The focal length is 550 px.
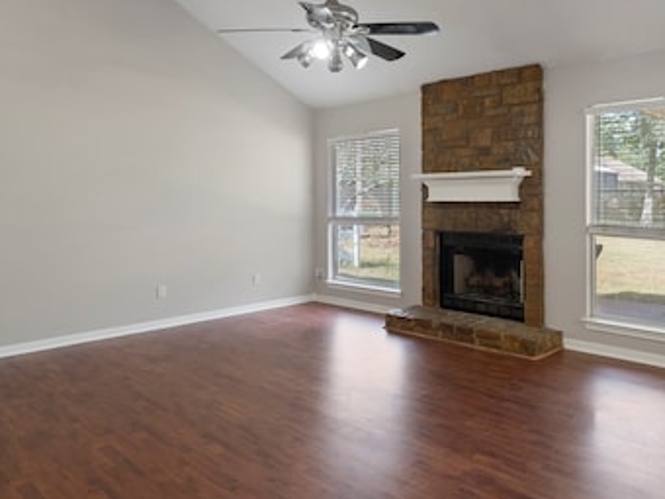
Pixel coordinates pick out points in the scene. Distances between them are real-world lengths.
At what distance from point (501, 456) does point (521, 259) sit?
103 inches

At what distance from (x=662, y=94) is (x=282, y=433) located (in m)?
3.67

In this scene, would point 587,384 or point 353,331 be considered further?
point 353,331

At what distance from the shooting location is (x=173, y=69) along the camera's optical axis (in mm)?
5848

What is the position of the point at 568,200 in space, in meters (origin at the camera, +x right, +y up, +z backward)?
(2.09, 0.44, -4.62)

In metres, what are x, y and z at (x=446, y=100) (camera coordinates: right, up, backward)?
(1.19, 1.53, -5.43)

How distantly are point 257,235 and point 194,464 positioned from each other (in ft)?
12.9

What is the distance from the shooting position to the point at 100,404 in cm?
391

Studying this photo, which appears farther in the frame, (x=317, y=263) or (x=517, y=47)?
(x=317, y=263)

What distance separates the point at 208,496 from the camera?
8.72 ft

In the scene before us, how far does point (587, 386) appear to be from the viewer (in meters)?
3.77

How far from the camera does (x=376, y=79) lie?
5832 mm

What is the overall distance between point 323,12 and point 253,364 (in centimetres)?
289

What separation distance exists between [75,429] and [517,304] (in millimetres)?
3650

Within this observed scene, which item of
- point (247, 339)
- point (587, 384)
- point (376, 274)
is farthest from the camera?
point (376, 274)

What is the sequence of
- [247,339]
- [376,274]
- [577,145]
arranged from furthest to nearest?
[376,274]
[247,339]
[577,145]

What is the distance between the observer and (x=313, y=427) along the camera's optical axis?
10.9 feet

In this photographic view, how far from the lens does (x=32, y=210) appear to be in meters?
5.19

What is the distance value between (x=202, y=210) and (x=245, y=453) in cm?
363

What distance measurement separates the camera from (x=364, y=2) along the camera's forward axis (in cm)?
451

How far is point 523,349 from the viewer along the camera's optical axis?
4.55 metres

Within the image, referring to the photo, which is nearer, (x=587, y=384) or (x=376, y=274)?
(x=587, y=384)

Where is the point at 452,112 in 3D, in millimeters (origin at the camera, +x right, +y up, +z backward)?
(1236, 1398, -5388)
